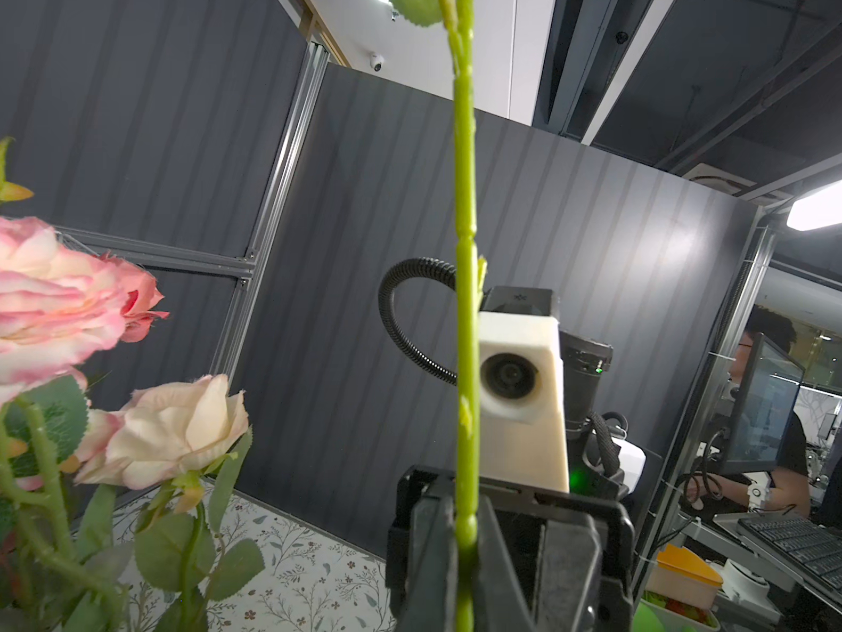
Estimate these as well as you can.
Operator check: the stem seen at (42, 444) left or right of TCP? left
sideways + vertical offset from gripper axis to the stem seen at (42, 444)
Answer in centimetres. left 16.8 centimetres; down 2.1 centimetres
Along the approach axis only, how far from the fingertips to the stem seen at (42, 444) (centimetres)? approximately 4.4 centimetres
